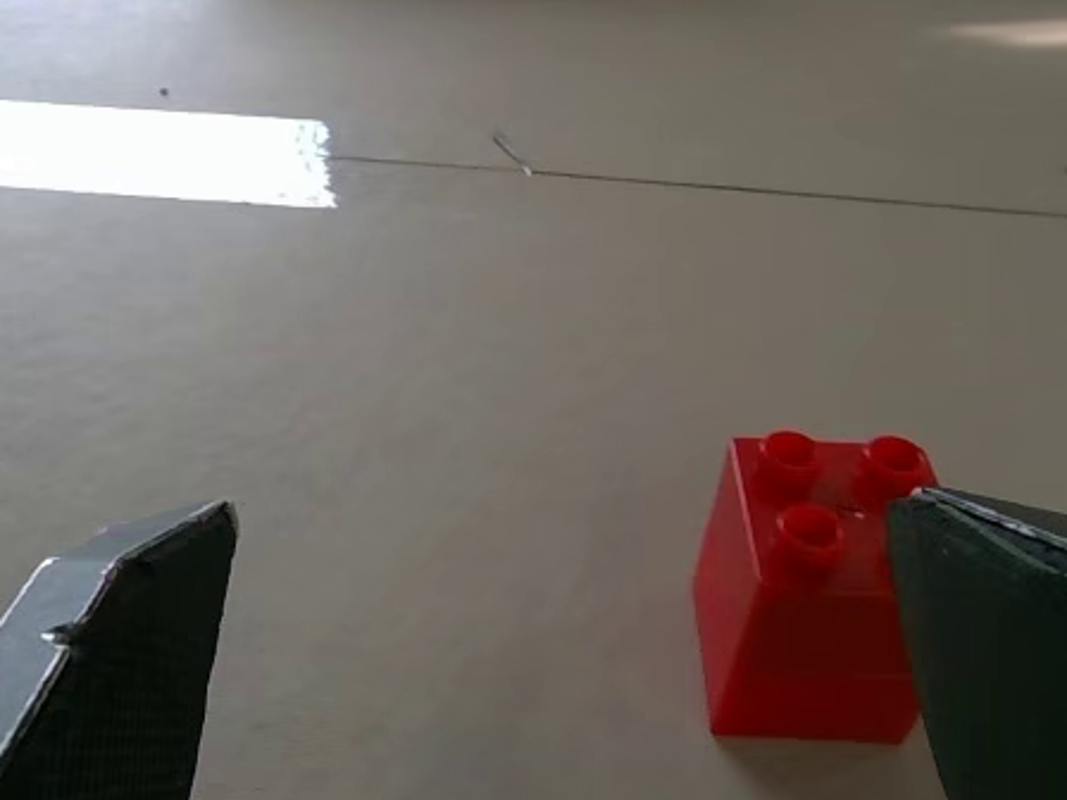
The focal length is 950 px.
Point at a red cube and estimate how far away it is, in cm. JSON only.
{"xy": [808, 591], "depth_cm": 12.4}
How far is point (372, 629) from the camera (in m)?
0.154
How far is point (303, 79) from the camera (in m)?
0.313
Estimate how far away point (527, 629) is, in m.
0.156
